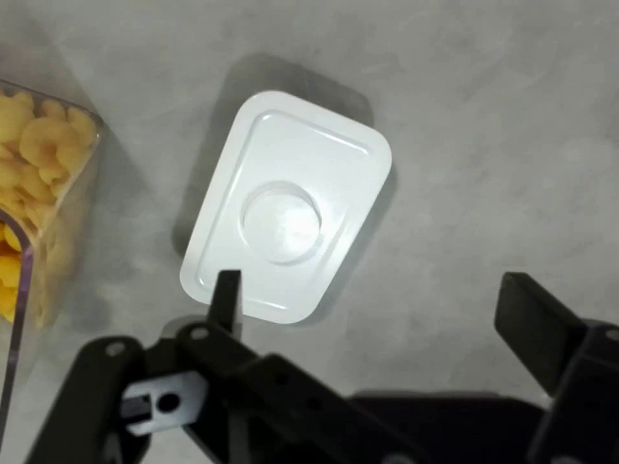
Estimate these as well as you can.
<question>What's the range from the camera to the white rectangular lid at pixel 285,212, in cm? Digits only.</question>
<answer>32.1</answer>
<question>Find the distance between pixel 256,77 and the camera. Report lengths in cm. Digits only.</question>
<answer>30.6</answer>
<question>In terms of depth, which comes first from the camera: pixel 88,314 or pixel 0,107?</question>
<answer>pixel 0,107</answer>
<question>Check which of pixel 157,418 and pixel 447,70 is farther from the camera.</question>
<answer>pixel 447,70</answer>
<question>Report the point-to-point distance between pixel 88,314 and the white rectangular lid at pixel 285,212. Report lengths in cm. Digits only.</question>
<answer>19.1</answer>
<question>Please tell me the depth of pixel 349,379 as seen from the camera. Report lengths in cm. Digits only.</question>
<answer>44.1</answer>
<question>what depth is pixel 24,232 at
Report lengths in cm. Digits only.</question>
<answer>17.8</answer>
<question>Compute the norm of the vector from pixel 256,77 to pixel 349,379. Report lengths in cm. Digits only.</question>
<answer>28.3</answer>
